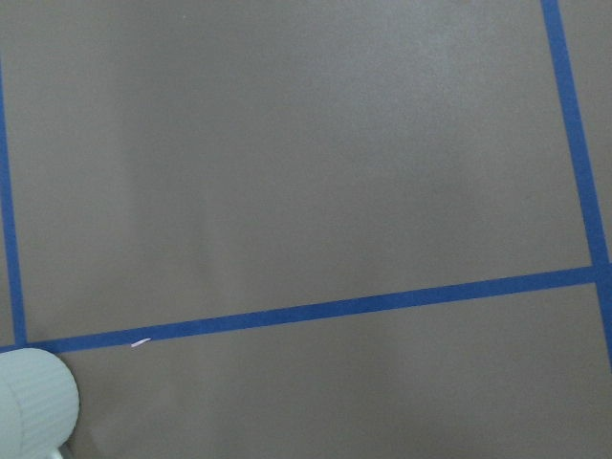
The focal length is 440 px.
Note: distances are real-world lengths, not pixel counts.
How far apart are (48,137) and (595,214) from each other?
1.243 ft

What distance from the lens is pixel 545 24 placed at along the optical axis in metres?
0.280

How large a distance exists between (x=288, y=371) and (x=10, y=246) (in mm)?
227

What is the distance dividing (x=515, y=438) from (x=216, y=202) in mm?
242

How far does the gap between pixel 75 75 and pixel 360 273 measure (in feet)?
0.840

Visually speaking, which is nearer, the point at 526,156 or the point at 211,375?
the point at 526,156

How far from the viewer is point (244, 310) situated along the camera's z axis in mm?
299

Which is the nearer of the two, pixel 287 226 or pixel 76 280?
pixel 287 226

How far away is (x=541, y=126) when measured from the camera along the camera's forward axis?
0.909ft

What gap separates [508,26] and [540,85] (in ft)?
0.145

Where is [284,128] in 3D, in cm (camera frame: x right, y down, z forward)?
(-1.6, -6.8, 30.2)

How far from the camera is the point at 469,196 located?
281 millimetres

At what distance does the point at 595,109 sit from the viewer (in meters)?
0.273

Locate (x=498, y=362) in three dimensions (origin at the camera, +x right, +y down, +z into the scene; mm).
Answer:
(118, 83, 272)

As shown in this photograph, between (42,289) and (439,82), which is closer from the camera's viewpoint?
(439,82)

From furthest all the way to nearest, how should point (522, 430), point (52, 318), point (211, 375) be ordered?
1. point (52, 318)
2. point (211, 375)
3. point (522, 430)

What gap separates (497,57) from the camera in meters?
0.284

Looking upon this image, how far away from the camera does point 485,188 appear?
0.280 metres

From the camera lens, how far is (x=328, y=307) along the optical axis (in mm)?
290

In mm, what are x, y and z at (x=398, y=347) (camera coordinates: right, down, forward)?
(58, 76, 282)

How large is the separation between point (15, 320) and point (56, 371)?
0.182ft

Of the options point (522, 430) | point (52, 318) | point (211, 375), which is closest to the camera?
point (522, 430)

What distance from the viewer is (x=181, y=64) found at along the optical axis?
0.317 meters
